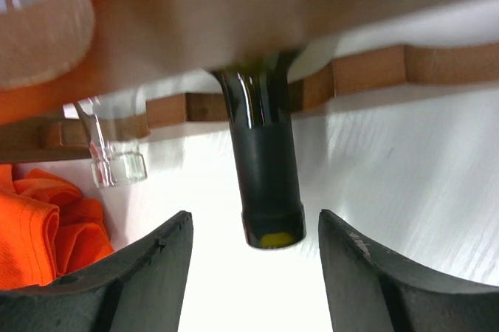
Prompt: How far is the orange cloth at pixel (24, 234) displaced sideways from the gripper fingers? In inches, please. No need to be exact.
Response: left by 5 in

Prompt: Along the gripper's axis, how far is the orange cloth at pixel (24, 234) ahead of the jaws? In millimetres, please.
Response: approx. 15 mm

